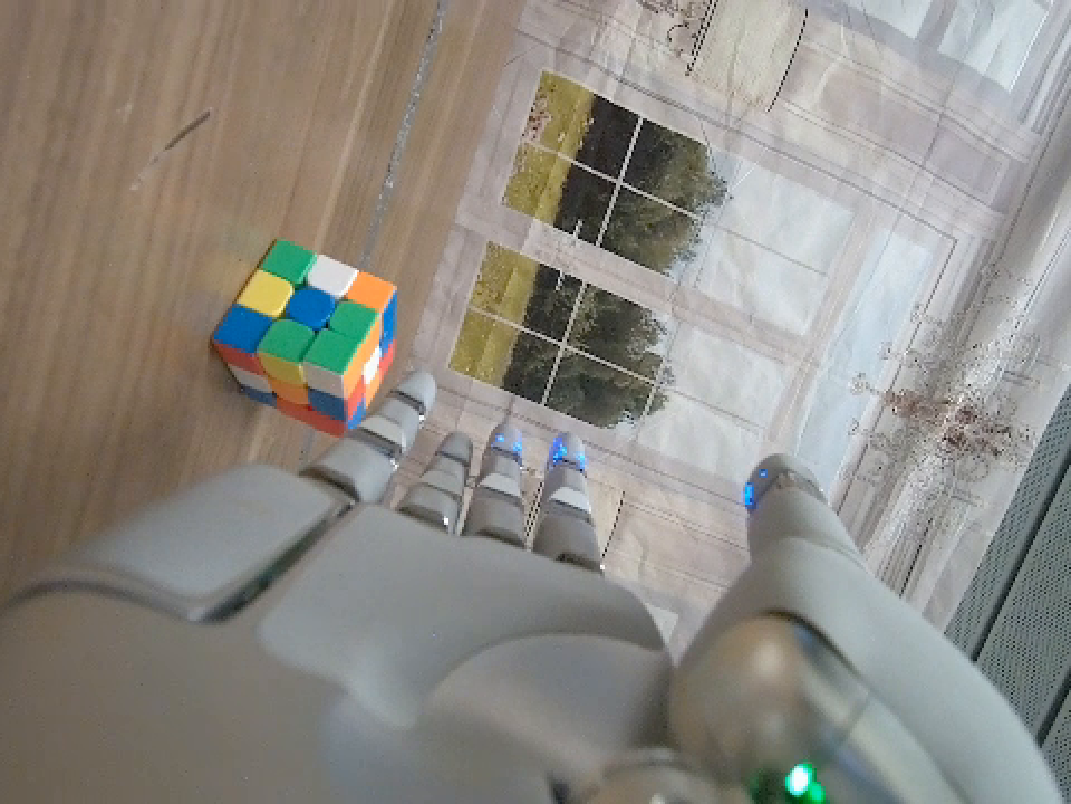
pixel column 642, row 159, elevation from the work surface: 0.187 meters.
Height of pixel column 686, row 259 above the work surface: 0.281 meters.
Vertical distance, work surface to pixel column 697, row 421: 0.372 meters.
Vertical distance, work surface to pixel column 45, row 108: 0.000 meters.
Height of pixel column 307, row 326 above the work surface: 0.031 meters.
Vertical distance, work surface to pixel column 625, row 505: 0.323 meters.
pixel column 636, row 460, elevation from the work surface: 0.315 meters.
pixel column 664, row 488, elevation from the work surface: 0.364 meters.
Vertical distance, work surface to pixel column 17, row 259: 0.000 meters.
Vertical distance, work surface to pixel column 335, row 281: 0.031 meters.
